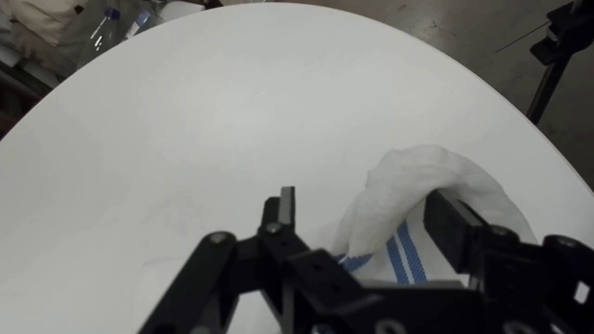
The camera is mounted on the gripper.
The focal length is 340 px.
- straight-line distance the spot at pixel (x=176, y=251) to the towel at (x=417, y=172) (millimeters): 274
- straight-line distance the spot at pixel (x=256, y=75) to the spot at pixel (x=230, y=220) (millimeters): 181
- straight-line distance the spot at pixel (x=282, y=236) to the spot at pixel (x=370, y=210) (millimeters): 73
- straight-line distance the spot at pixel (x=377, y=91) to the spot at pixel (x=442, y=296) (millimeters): 274
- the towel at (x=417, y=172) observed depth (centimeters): 17.0
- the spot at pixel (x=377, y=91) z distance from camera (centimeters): 34.1
